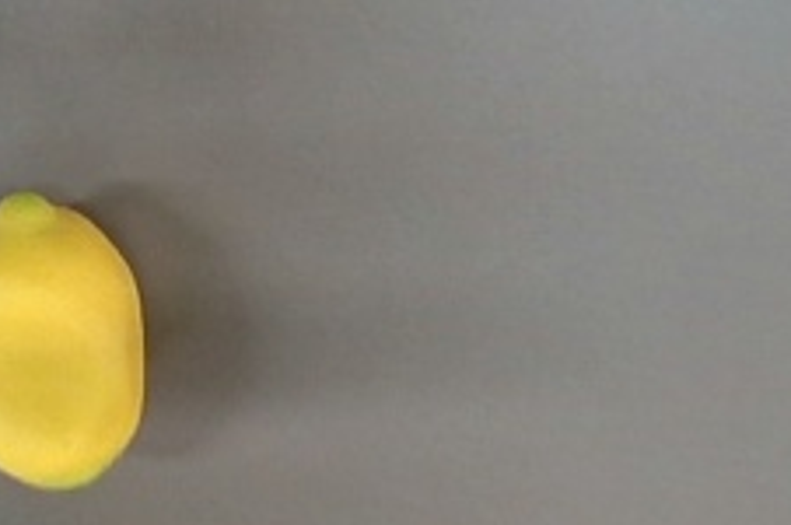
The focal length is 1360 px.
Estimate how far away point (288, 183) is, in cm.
42.1
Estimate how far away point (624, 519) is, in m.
0.454
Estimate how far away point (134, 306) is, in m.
0.405
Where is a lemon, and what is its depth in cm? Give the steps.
Location: (36, 299)
Opposite edges: (36, 194), (36, 484)
Apparent span = 484 - 194 = 290 px
True span ~ 8.6 cm
Depth = focal length * true span / apparent span = 1360 * 8.6 / 290 = 40.3 cm
